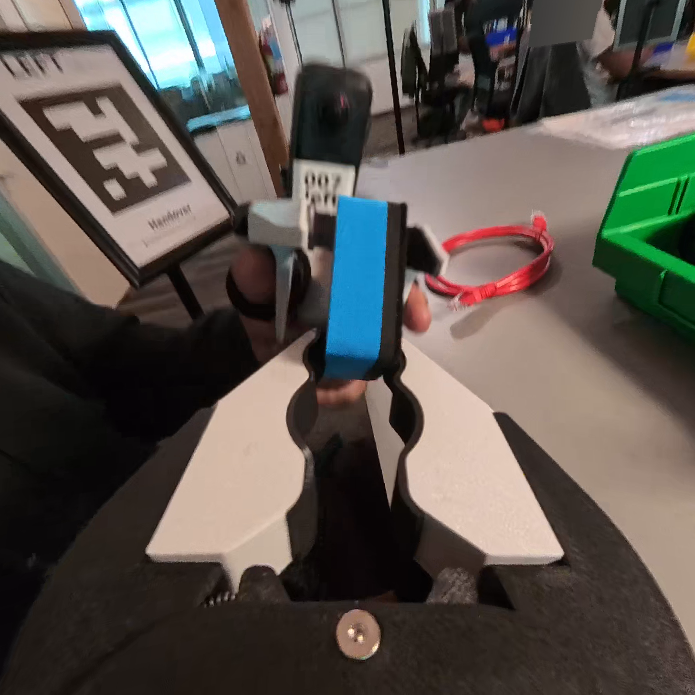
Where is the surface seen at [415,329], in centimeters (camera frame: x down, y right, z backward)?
(-1.0, 4.0, -22.2)

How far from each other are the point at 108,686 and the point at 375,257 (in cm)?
10.4

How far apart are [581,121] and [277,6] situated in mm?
6228

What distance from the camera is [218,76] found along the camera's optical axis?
482.0 cm

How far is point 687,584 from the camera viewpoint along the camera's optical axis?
0.147 m

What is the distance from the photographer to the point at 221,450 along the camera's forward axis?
8.2cm

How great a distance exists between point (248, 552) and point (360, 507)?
156mm

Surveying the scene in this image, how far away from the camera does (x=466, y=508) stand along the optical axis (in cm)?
7.0

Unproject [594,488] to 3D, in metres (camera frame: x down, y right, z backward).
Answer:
(0.072, 0.126, -0.187)

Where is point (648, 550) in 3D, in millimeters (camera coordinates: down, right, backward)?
(90, 133, -159)

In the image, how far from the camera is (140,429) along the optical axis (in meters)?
0.328

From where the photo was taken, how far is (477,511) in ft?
0.227

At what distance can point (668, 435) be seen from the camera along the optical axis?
0.200 meters

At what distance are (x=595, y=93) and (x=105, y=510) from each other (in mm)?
2693

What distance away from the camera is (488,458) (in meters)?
0.081

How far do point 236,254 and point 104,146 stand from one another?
2.570 metres

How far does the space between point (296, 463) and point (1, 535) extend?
225mm

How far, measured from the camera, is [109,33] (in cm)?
58.6
